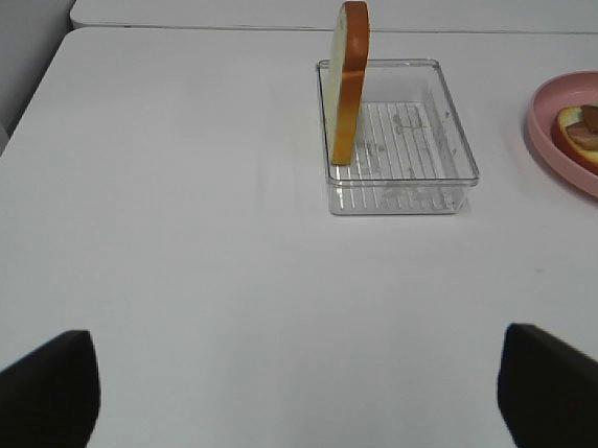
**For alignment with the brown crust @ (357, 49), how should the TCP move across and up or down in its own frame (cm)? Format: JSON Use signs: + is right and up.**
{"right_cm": 5.5, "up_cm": 5.8}

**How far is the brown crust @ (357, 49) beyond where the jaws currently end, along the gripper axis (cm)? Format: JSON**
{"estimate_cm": 36.3}

